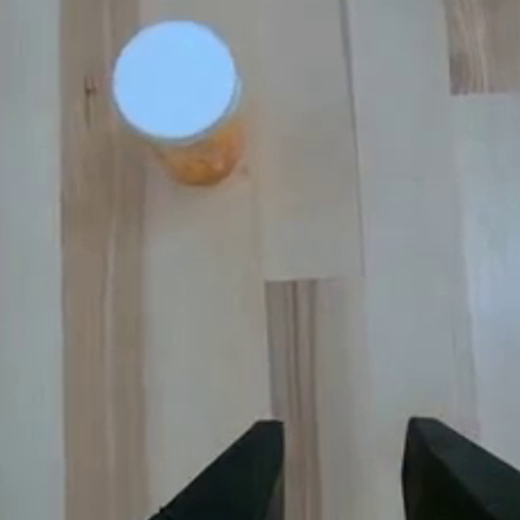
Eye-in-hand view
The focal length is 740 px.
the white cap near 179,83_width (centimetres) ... 4.4
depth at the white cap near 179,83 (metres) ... 0.268
